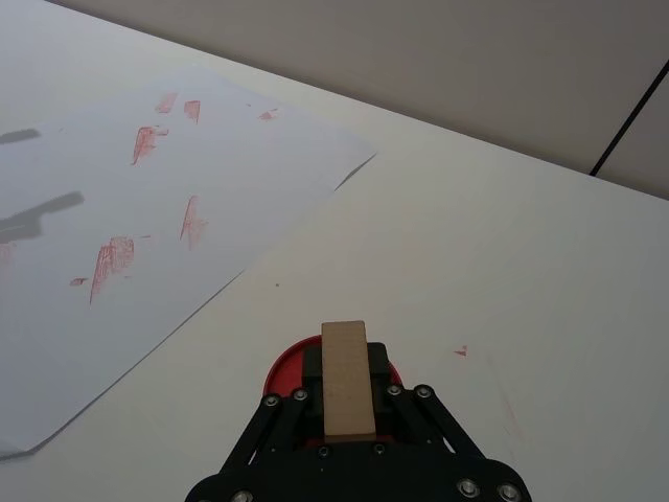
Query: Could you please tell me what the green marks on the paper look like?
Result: The marks are actually red, smudgy streaks.
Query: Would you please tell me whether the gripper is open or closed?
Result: I'm afraid I can't tell for certain, as a wooden block covers the middle of the gripper.
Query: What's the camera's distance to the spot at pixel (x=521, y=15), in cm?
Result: 32.0
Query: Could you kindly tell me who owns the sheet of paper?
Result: I'm sorry, but the photo can't show who owns the paper.
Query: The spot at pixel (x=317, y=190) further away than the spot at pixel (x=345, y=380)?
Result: Yep
